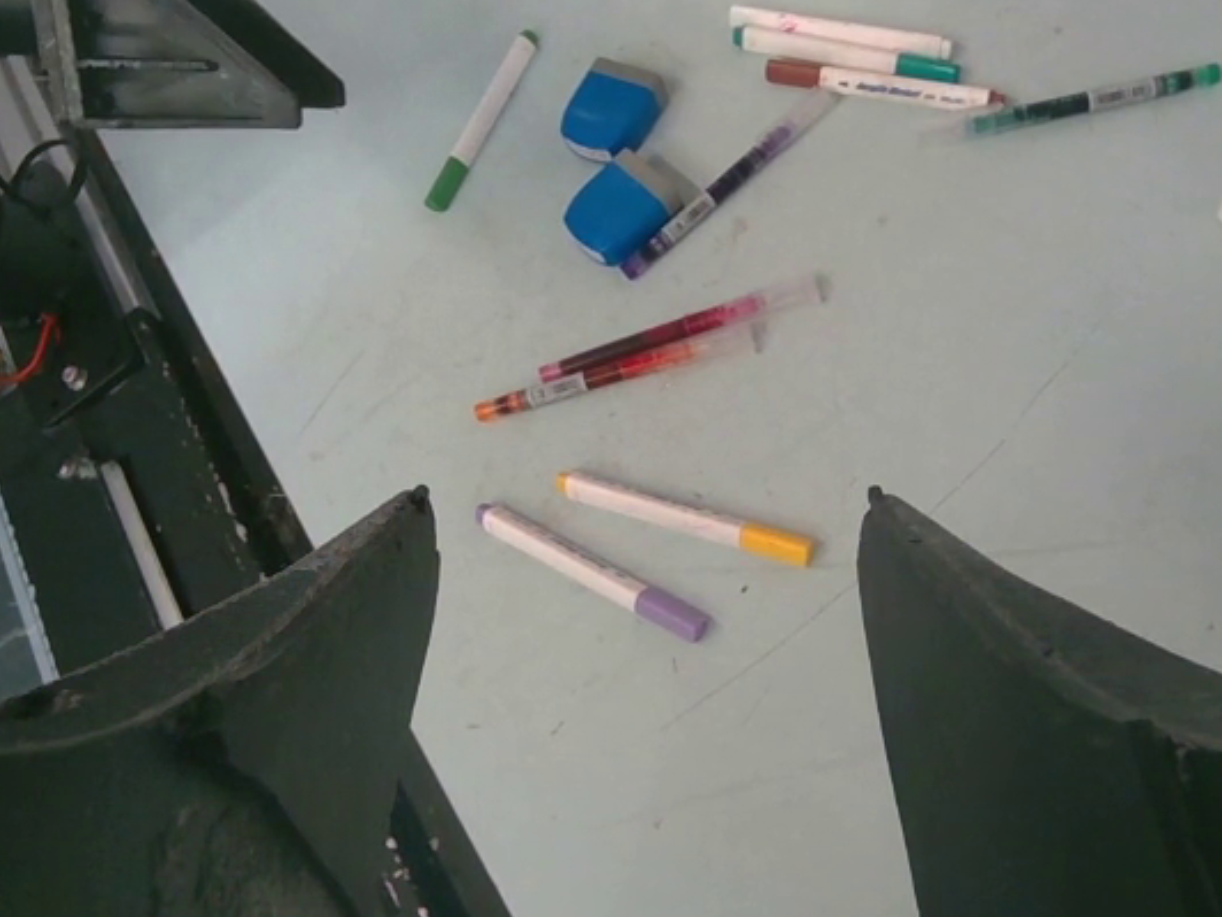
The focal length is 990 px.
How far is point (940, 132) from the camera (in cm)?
49.0
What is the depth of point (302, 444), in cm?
52.3
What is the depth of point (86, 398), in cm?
56.4
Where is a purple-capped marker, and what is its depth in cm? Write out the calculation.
Location: (596, 573)
Endpoints: (479, 512), (705, 631)
Size in the image = sqrt((705 - 479)^2 + (631 - 512)^2) = 255 px
Real size: about 12.1 cm
Depth = focal length * real size / size in the image = 990 * 12.1 / 255 = 47.0 cm
